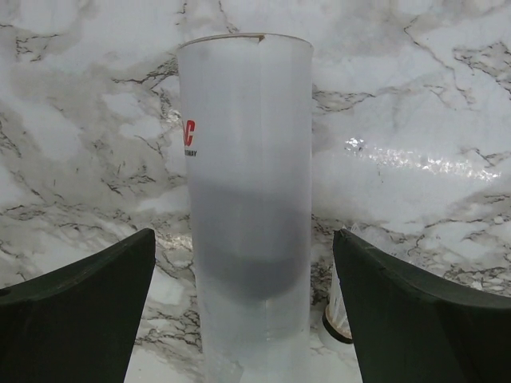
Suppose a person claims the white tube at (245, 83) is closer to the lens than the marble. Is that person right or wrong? Right
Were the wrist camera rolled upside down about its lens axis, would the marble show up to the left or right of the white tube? Left
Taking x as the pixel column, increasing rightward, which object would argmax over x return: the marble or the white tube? The marble
